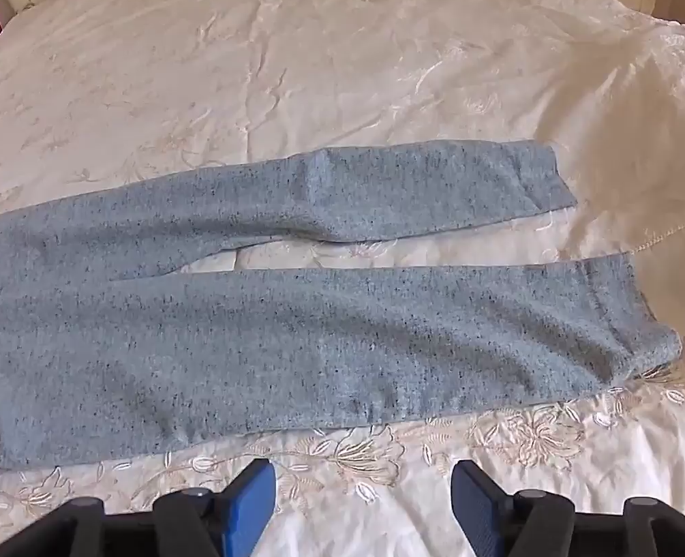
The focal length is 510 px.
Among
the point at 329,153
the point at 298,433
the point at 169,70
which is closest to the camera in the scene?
the point at 298,433

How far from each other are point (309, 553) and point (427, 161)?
1.345 ft

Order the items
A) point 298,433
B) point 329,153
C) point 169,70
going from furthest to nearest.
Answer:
point 169,70, point 329,153, point 298,433

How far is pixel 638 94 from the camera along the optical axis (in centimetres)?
55.8

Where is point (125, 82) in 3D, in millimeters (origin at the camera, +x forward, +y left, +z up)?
(798, 385, 363)

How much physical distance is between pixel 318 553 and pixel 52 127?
2.551 ft

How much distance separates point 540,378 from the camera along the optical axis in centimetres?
37.7

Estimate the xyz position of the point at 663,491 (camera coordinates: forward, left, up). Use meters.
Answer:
(0.304, -0.250, -0.155)

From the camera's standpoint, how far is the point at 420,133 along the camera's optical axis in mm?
591

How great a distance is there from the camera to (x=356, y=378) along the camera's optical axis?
371 mm

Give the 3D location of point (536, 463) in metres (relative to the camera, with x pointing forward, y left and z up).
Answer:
(0.334, -0.144, -0.134)

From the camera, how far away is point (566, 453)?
337 mm

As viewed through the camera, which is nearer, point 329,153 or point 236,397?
point 236,397

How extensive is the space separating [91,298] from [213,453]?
19.4 cm

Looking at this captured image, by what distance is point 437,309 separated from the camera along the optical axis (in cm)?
41.0

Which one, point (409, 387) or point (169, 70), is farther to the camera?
point (169, 70)

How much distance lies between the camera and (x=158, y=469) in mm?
319

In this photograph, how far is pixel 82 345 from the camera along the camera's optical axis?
387 mm

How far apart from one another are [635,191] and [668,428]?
0.286 meters

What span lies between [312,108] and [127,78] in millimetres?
407

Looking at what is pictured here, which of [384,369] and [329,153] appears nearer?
[384,369]

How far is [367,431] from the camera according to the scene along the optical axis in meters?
0.358

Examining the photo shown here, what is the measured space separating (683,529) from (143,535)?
10.0cm
